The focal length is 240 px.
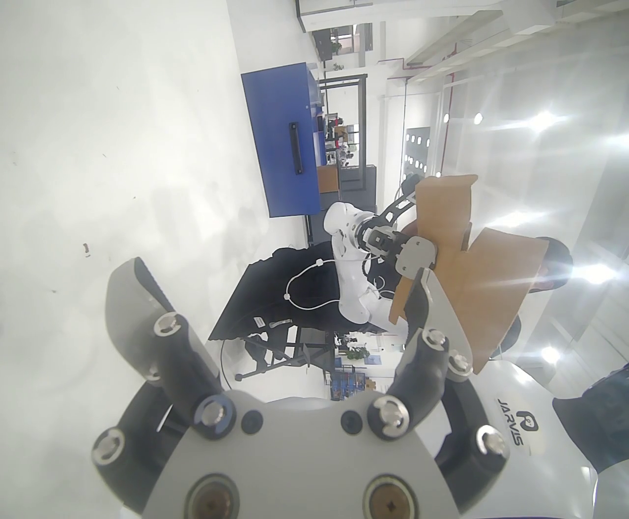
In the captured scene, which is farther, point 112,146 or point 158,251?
point 158,251

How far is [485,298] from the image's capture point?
9.75 inches

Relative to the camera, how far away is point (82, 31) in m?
0.18

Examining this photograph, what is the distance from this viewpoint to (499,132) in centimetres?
460.3

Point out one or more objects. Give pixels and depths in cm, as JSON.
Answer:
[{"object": "carton", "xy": [496, 275], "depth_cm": 24.3}]

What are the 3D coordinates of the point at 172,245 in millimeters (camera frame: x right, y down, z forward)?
(-172, -17, 301)

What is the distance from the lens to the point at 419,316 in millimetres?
104

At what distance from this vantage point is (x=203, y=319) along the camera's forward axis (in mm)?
358

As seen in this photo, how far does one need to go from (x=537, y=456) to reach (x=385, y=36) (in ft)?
26.23

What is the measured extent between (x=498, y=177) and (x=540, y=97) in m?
1.53

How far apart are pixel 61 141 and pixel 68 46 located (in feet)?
0.28

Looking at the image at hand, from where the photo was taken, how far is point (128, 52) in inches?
9.22

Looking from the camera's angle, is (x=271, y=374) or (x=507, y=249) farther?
(x=271, y=374)

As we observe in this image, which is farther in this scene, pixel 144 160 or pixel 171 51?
pixel 171 51

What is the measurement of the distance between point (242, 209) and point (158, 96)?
264 mm

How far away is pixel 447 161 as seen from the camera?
6.10 m

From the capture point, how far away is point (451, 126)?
6002 millimetres

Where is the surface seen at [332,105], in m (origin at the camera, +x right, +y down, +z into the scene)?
(0.644, -3.622, 5.433)
